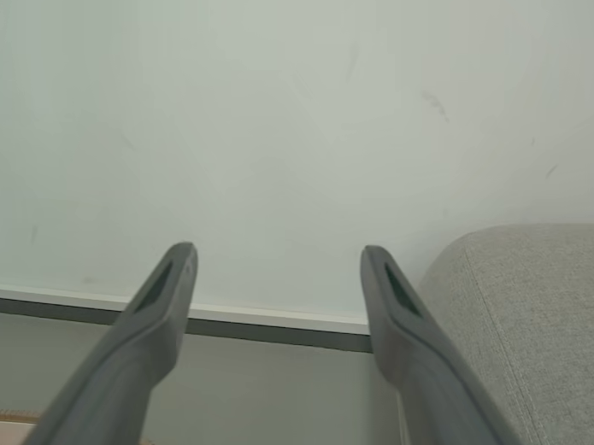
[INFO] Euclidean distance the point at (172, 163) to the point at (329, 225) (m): 0.25
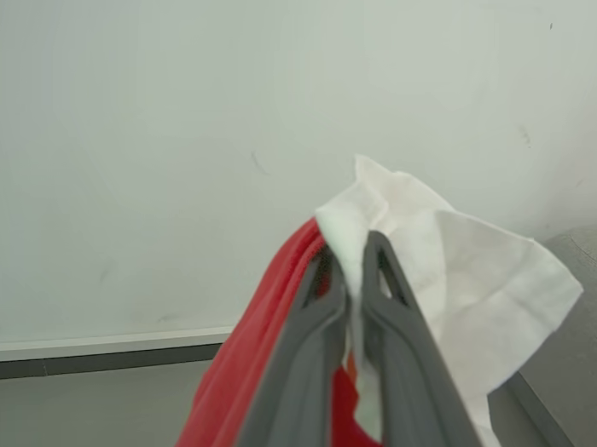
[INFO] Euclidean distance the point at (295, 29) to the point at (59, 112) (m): 0.29
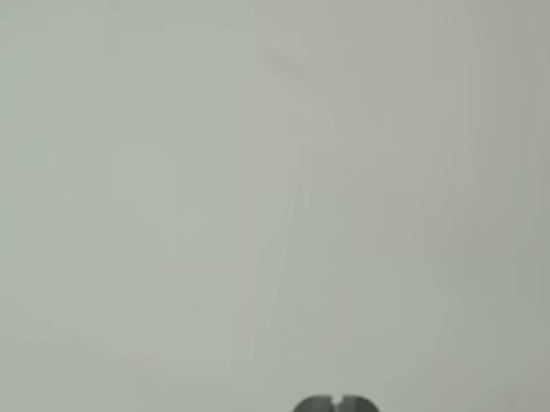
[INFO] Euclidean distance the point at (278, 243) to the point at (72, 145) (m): 0.17
